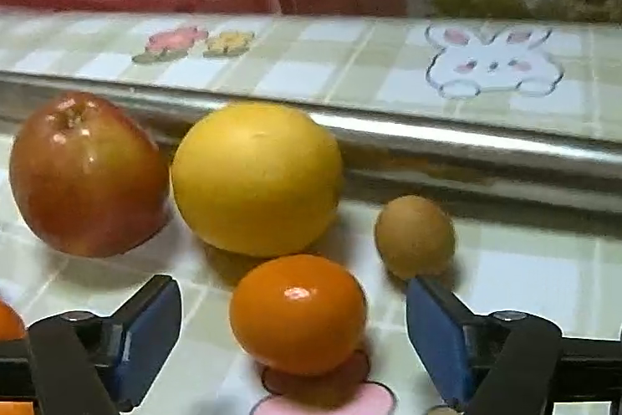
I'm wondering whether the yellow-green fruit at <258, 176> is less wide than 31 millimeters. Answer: no
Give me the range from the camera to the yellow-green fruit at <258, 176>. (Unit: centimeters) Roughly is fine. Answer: roughly 20 centimeters
